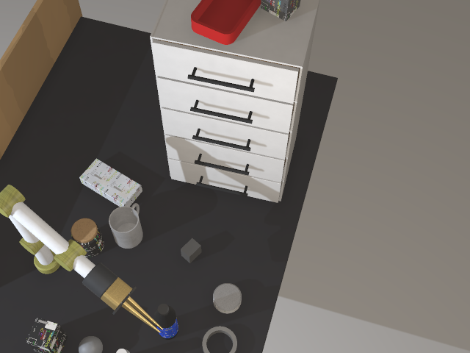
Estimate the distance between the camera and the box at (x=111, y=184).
2.08 m.
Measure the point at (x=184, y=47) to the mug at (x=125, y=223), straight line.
0.71 m.
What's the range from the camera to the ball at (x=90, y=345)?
1.79 m.
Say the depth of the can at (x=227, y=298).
1.90 m.
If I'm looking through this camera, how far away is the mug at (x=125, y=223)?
2.05 m.
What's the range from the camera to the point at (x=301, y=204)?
2.10 m.
